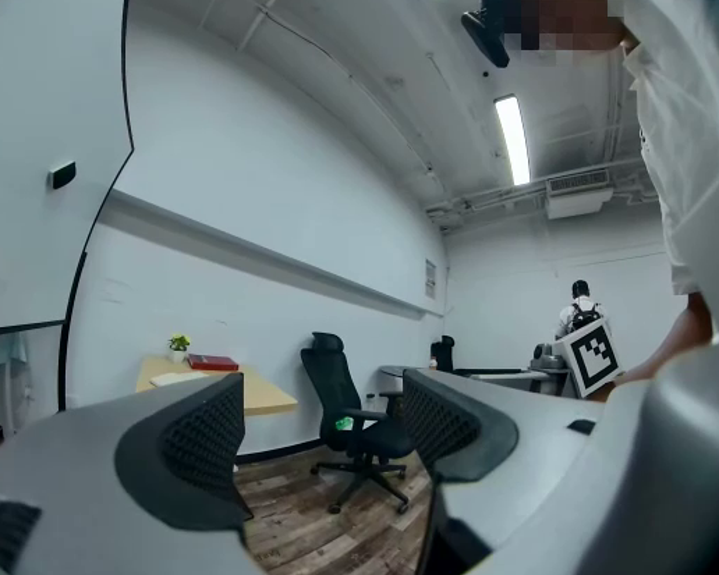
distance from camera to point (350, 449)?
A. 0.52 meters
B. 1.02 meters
B. 1.02 meters
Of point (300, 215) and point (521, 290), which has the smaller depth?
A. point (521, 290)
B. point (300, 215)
B. point (300, 215)
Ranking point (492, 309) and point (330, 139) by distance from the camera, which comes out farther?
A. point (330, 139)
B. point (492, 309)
B. point (492, 309)
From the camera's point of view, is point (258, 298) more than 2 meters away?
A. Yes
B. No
B. No
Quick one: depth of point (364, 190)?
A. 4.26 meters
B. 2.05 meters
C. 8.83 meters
B. 2.05 meters
